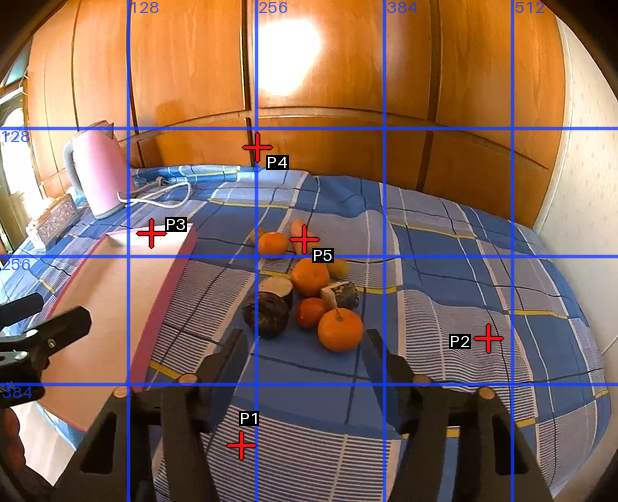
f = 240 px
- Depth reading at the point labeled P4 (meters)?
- Approximately 0.492 m
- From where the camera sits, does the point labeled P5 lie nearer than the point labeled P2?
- No
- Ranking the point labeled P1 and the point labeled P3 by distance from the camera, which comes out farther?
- The point labeled P3
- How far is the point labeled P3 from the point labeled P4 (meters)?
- Approximately 0.316 m
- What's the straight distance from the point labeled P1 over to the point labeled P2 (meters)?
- Approximately 0.262 m
